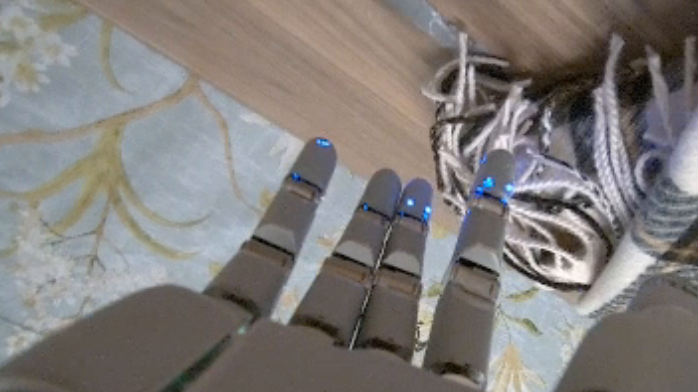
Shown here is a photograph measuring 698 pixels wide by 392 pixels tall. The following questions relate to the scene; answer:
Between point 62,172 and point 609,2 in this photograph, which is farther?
point 62,172

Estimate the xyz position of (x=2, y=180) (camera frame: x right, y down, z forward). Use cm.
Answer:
(-26.9, -0.8, 40.6)

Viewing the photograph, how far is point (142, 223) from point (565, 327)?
1.652 feet

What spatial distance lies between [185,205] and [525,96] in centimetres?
32.5

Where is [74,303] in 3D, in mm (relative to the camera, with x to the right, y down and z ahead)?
(-223, 85, 403)

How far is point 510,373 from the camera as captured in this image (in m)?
0.508

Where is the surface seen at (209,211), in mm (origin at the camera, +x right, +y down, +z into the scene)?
(-126, 16, 442)

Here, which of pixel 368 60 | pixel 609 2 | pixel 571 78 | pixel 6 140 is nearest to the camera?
pixel 609 2

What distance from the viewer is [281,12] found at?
29.2 centimetres

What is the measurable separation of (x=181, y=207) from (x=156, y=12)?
15.0 centimetres

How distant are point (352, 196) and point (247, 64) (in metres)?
0.164

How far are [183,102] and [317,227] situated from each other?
0.162 meters

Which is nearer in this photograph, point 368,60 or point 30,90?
point 368,60

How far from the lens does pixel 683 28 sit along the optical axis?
16.1 cm

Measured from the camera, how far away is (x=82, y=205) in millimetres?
417

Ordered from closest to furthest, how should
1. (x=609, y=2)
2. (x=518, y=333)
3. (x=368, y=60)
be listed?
(x=609, y=2) < (x=368, y=60) < (x=518, y=333)

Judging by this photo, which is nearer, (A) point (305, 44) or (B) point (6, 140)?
(A) point (305, 44)

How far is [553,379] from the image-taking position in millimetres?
526

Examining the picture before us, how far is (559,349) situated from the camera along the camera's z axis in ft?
1.758

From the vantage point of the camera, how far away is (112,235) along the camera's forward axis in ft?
1.374

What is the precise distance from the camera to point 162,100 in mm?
448

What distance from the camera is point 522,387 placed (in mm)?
510

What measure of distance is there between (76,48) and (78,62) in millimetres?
11
